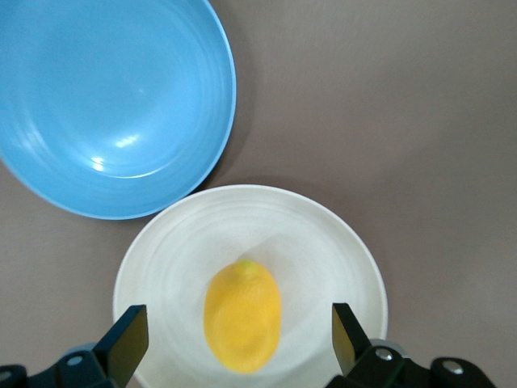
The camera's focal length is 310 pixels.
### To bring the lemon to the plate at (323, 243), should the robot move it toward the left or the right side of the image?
Right

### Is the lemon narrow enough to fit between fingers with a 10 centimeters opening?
Yes

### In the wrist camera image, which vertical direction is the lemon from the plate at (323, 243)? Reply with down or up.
Down

